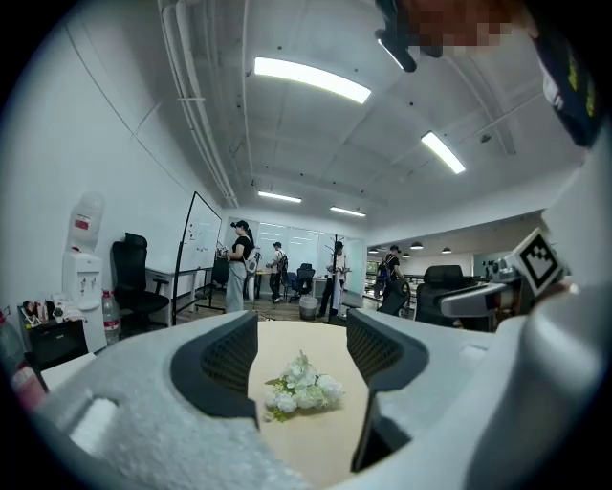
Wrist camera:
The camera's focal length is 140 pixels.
the spot at pixel x=189, y=281 to the spot at pixel x=294, y=228 dist (m)	3.46
closer one (the spot at pixel x=209, y=182, the spot at pixel x=373, y=125)	spot at pixel x=373, y=125
the spot at pixel x=308, y=347 vs the spot at pixel x=189, y=281 farther	spot at pixel x=189, y=281
